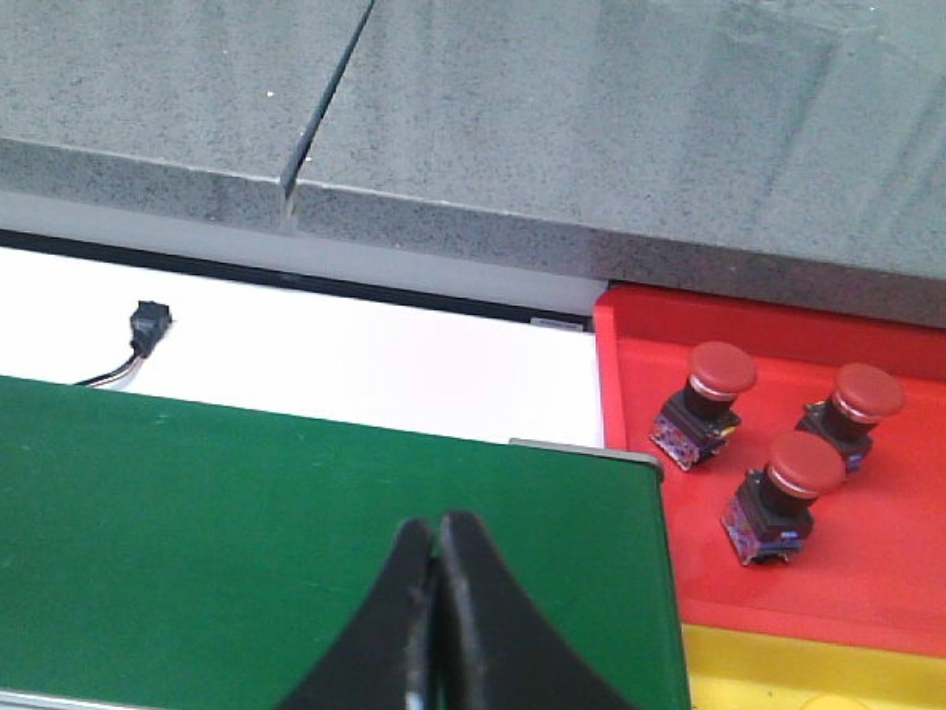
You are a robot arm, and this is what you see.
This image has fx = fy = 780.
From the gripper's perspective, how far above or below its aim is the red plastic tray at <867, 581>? down by 19.4cm
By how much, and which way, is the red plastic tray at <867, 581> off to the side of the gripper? right by 23.4cm
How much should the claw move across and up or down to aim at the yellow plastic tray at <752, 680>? right by 15.2cm, down by 20.9cm
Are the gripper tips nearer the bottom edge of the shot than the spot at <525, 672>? no
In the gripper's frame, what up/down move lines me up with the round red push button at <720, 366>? down by 8.4cm
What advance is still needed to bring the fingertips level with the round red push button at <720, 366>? 31.3cm
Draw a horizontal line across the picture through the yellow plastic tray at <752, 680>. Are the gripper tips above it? yes
